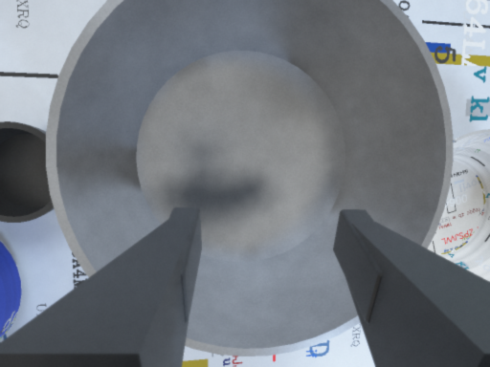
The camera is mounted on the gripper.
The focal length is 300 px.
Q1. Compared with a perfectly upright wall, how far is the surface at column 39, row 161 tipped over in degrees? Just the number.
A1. 90

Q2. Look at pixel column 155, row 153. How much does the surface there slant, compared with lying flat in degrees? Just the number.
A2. 0

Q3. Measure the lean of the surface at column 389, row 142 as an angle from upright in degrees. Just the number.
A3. 12

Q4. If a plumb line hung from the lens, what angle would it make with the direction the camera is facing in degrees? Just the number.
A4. 10

